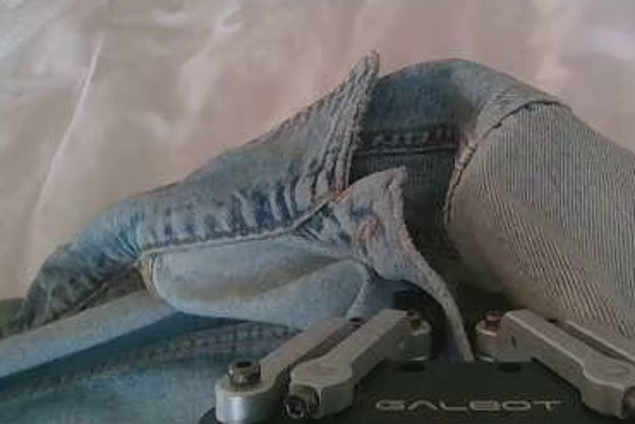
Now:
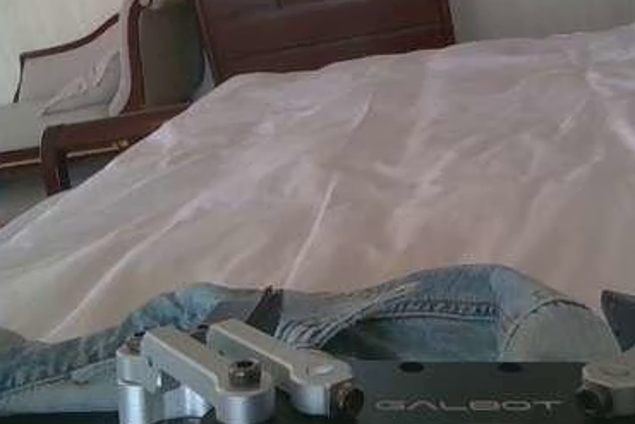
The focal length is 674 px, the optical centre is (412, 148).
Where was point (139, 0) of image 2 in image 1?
out of view
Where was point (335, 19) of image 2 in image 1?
out of view
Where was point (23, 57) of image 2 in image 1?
out of view
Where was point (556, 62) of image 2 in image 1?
out of view
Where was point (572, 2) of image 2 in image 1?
out of view
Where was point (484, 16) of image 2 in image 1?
out of view
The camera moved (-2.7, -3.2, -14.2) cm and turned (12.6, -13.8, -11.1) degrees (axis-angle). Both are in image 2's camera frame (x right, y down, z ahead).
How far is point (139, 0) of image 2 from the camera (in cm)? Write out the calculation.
Same point in image 1: out of view, so can't triangulate
Depth by eye ≈ 281.5 cm
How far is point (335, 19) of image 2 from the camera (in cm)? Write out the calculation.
Same point in image 1: out of view, so can't triangulate
Depth by eye ≈ 306.6 cm
